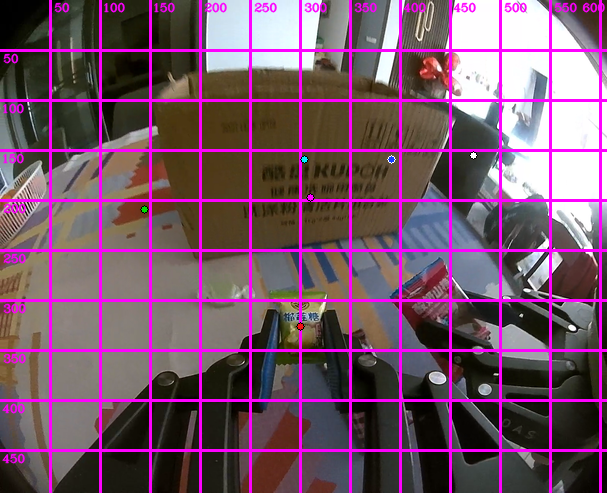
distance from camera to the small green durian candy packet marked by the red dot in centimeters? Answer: about 11.3 centimeters
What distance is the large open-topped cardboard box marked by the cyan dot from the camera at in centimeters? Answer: about 15.2 centimeters
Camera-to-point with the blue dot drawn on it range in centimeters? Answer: about 16.7 centimeters
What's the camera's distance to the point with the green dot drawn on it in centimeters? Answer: about 25.4 centimeters
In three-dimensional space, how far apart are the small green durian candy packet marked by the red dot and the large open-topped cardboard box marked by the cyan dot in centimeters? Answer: about 11.0 centimeters
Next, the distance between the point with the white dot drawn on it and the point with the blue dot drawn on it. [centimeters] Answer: about 58.5 centimeters
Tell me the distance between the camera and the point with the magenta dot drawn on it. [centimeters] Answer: about 18.2 centimeters
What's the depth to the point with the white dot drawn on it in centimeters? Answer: about 49.6 centimeters
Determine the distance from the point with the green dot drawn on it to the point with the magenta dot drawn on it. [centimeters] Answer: about 22.7 centimeters
